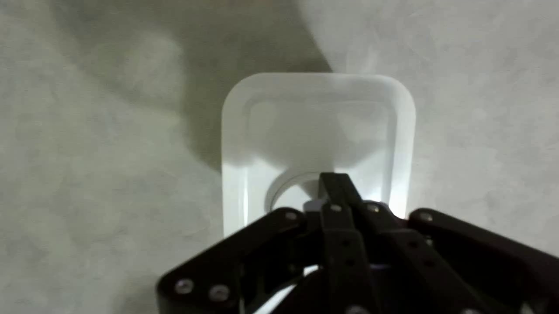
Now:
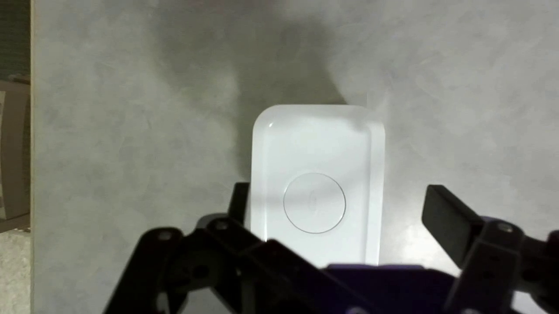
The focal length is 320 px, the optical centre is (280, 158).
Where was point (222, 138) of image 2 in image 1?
[161, 113]
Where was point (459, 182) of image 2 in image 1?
[445, 157]
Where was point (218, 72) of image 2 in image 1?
[148, 22]
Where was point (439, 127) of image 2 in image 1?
[428, 94]
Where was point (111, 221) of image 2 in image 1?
[18, 225]
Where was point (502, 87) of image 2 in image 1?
[499, 46]
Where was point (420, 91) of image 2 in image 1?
[409, 51]
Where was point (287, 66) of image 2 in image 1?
[243, 14]
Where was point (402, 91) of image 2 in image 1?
[388, 50]
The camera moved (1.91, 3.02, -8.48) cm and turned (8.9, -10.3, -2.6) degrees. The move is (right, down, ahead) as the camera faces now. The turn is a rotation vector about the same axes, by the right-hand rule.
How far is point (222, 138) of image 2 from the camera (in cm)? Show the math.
Same point in image 1: (161, 113)
Lens distortion: small
With the camera's turn undone = (161, 113) rotated by (-8.9, 10.3, 2.6) degrees = (225, 160)
Shift in y = 160 - 138 = 22 px
Pixels from centre = 160 - 158 = 2 px
Depth = (focal length × move down - pixels from centre × move ahead) / shift = (320 × 3.02 - 2 × (-8.48)) / 22 = (966.4 - (-16.96)) / 22 = 983.36 / 22 = 44.7 cm
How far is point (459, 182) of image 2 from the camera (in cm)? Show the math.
Same point in image 1: (445, 157)
Lens distortion: small
With the camera's turn undone = (445, 157) rotated by (-8.9, 10.3, 2.6) degrees = (528, 220)
Shift in x = 528 - 459 = 69 px
Pixels from centre = 528 - 280 = 248 px
Depth = (focal length × move right - pixels from centre × move ahead) / shift = (320 × 1.91 - 248 × (-8.48)) / 69 = (611.2 - (-2103.04)) / 69 = 2714.24 / 69 = 39.3 cm
